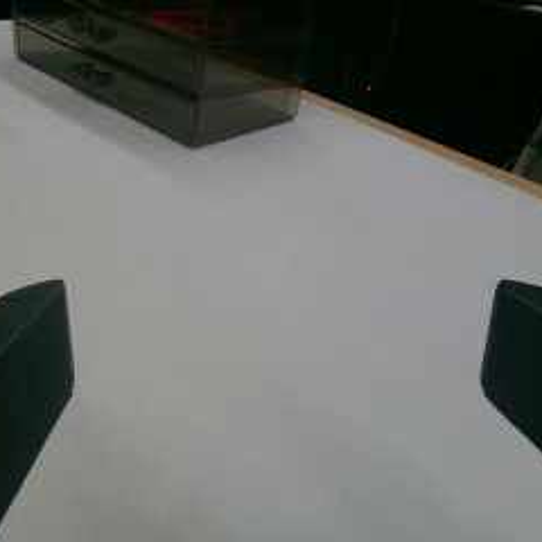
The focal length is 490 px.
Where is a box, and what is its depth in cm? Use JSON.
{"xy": [175, 57], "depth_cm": 33.1}
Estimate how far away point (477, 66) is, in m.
1.632
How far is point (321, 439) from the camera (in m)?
0.171
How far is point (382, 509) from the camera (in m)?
0.153
